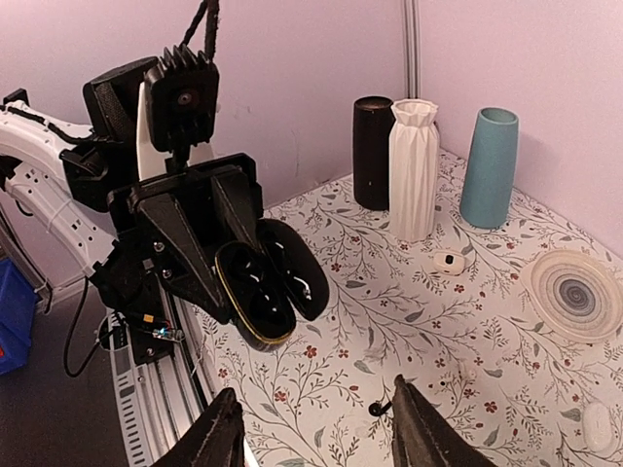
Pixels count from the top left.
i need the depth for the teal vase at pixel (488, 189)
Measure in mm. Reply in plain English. The teal vase at pixel (488, 189) sits 517 millimetres from the camera.
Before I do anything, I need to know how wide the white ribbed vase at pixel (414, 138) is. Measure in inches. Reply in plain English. Measured across, the white ribbed vase at pixel (414, 138) comes to 3.0 inches.
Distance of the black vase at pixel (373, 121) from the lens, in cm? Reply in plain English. The black vase at pixel (373, 121) lies at roughly 53.7 centimetres from the camera.
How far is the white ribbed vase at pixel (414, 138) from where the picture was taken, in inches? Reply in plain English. The camera sees the white ribbed vase at pixel (414, 138) at a depth of 17.7 inches.
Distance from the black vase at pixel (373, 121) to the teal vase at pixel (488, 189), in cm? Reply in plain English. Measured in 3D, the distance from the teal vase at pixel (488, 189) to the black vase at pixel (373, 121) is 23.1 centimetres.
